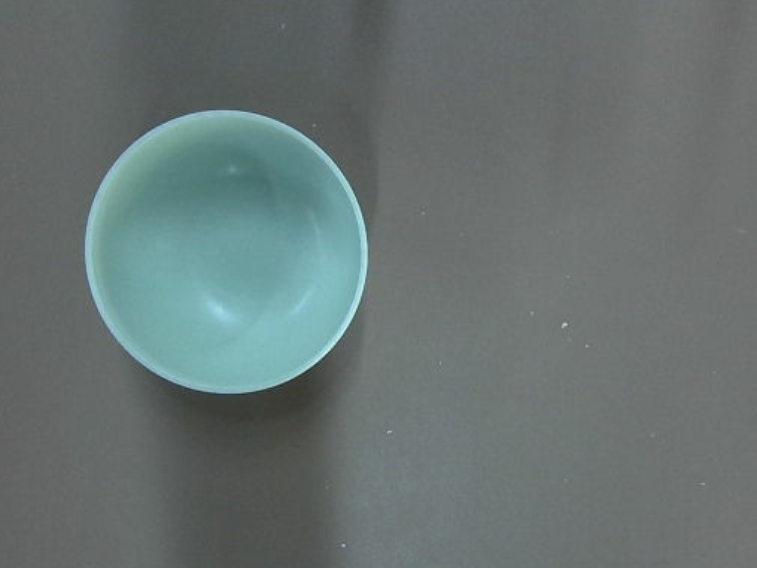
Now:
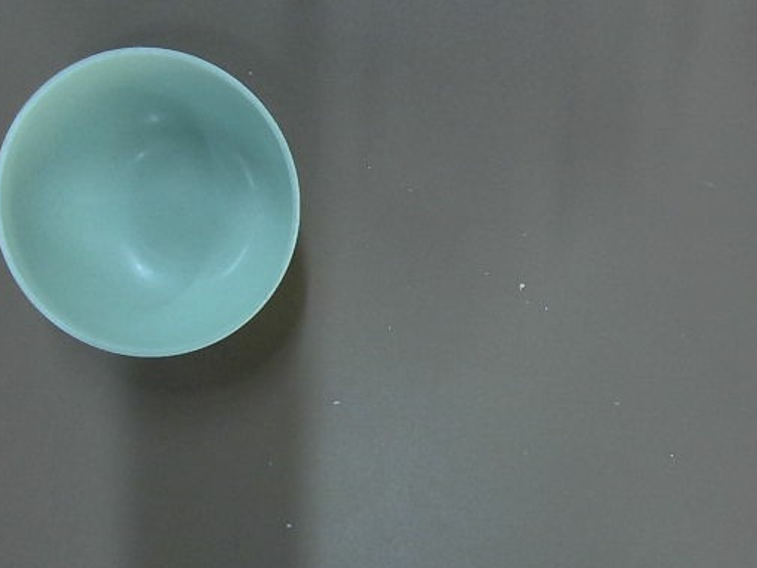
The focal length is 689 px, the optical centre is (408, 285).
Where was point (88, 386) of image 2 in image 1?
[160, 414]
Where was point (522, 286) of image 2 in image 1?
[564, 325]
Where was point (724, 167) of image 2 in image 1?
[756, 216]
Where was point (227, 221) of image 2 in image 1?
[291, 262]
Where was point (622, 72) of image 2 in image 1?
[660, 127]
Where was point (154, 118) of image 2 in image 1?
[227, 168]
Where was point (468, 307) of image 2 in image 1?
[514, 344]
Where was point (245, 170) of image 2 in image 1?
[309, 216]
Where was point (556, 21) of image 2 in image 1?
[599, 80]
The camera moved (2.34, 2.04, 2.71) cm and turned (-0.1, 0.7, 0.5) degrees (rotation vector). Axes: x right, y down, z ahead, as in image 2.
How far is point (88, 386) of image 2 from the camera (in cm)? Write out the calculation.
In image 1: (160, 414)
Lens distortion: small
Corrected for the turn = (160, 414) rotated by (0.1, -0.7, -0.5) degrees = (152, 416)
Disparity in x = 152 - 88 = 64 px
Pixels from centre = 152 - 408 = -256 px
Depth = (focal length * move right - pixels from centre * move ahead) / disparity = (689 * 2.34 - (-256) * 2.71) / 64 = (1612.26 - (-693.76)) / 64 = 2306.02 / 64 = 36.0 cm
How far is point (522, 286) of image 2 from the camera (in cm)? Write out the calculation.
In image 1: (564, 325)
Lens distortion: small
Corrected for the turn = (564, 325) rotated by (0.1, -0.7, -0.5) degrees = (555, 322)
Disparity in y = 322 - 286 = 36 px
Pixels from centre = 322 - 285 = 37 px
Depth = (focal length * move down - pixels from centre * move ahead) / disparity = (689 * 2.04 - 37 * 2.71) / 36 = (1405.56 - 100.27) / 36 = 1305.29 / 36 = 36.3 cm
